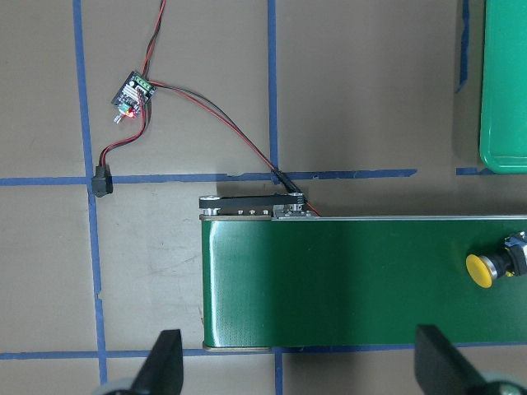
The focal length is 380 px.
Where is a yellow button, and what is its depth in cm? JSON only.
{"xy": [480, 273], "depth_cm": 42.7}
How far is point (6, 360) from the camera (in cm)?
52.4
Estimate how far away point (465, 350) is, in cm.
52.8
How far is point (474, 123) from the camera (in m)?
0.494
